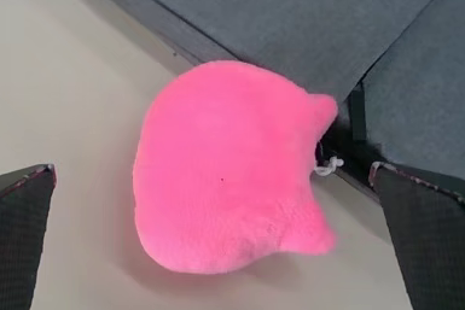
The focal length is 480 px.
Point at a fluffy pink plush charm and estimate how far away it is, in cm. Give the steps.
Position in the image: (231, 134)
Edges: (134, 166), (313, 169)
Span in the image = sqrt((313 - 134)^2 + (169 - 166)^2) = 179 px
Real span ≈ 7.6 cm
Depth = focal length * real span / span in the image = 480 * 7.6 / 179 = 20.4 cm
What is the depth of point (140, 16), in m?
0.296
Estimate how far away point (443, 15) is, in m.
0.265
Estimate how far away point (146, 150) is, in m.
0.206
